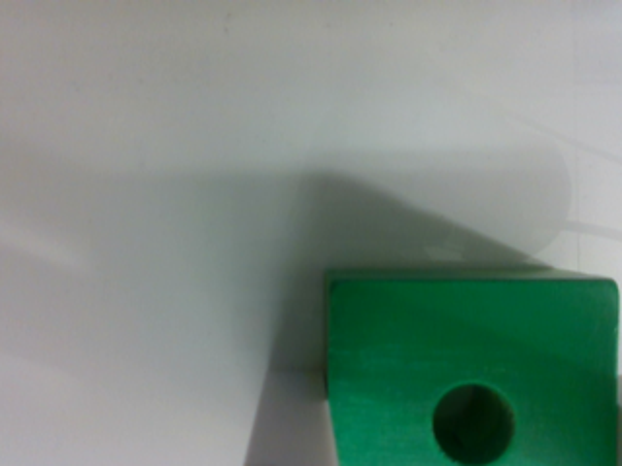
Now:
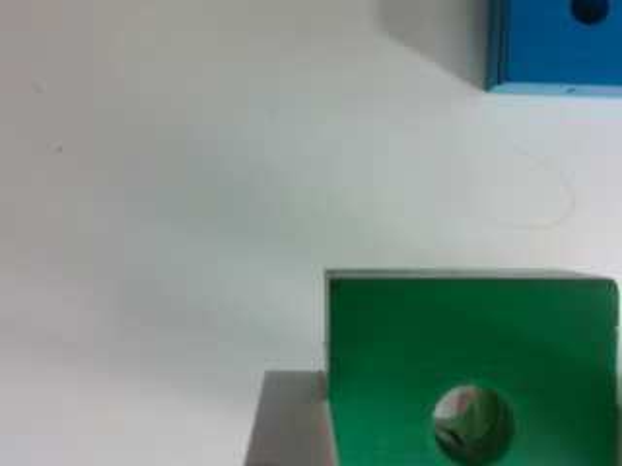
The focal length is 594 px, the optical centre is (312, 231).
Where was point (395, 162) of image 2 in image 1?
[464, 120]
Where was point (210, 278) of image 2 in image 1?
[102, 352]
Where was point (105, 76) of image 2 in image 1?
out of view
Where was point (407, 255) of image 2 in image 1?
hidden
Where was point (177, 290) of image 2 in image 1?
[37, 376]
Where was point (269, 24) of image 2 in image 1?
out of view
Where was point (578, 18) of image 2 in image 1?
out of view
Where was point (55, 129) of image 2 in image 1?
out of view
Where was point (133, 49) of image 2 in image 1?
out of view
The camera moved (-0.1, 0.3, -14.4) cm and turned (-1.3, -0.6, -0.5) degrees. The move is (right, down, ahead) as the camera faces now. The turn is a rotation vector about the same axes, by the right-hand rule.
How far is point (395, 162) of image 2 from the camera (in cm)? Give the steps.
Match in image 1: (464, 120)
Lens distortion: small
Without the rotation = (464, 120) rotated by (1.3, 0.6, 0.5) degrees = (472, 107)
Shift in x = 472 - 395 = 77 px
Pixels from centre = 472 - 312 = 160 px
Depth = (focal length × move right - pixels from centre × move ahead) / shift = (594 × (-0.1) - 160 × (-14.4)) / 77 = (-59.4 - (-2304)) / 77 = 2244.6 / 77 = 29.2 cm
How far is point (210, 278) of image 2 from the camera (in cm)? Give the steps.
Match in image 1: (102, 352)
Lens distortion: small
Without the rotation = (102, 352) rotated by (1.3, 0.6, 0.5) degrees = (109, 336)
Shift in x = 109 - 210 = -101 px
Pixels from centre = 109 - 312 = -203 px
Depth = (focal length × move right - pixels from centre × move ahead) / shift = (594 × (-0.1) - (-203) × (-14.4)) / (-101) = (-59.4 - 2923.2) / (-101) = -2982.6 / (-101) = 29.5 cm
